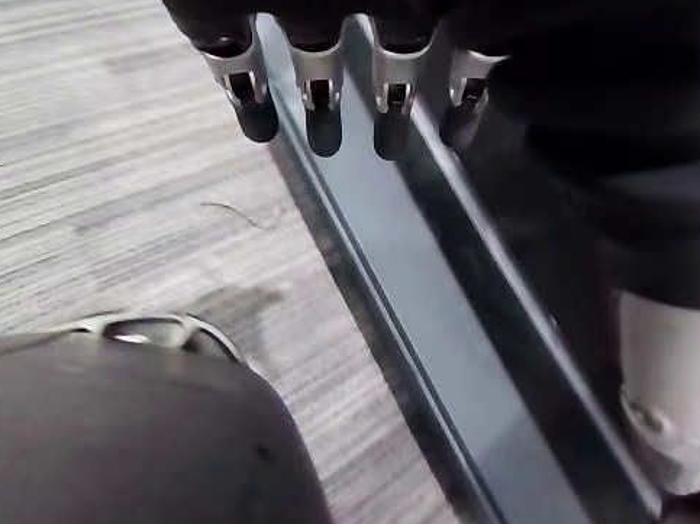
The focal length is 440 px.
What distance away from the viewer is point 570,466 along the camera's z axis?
1.646ft

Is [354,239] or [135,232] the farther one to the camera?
[135,232]

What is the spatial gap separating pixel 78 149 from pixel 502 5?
24.81 inches

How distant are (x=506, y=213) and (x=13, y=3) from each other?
690 mm

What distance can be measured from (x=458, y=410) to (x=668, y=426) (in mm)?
389

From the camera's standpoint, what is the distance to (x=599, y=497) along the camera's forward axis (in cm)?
50.3

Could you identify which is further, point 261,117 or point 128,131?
point 128,131

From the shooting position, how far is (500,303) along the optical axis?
0.520 m

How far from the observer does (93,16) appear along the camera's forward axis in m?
0.611

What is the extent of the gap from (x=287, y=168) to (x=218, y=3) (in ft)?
1.852

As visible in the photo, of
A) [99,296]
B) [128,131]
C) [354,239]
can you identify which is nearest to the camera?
[354,239]

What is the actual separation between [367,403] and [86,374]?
424 millimetres

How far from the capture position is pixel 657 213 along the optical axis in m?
0.071

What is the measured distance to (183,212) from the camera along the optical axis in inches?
23.08

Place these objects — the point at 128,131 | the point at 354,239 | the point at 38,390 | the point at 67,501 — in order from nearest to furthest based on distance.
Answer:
the point at 67,501 → the point at 38,390 → the point at 354,239 → the point at 128,131

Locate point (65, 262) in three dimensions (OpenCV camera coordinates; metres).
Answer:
(-0.331, 0.001, 0.538)

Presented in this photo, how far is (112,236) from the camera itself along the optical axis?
55.7 cm

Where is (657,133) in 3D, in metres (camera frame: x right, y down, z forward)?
(0.045, -0.019, 0.061)

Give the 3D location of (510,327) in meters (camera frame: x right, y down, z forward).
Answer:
(0.193, 0.079, 0.518)

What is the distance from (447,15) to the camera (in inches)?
2.71

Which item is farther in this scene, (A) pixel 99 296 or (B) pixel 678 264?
(A) pixel 99 296

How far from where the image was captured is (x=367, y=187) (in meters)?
0.509

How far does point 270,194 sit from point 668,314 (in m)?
0.572
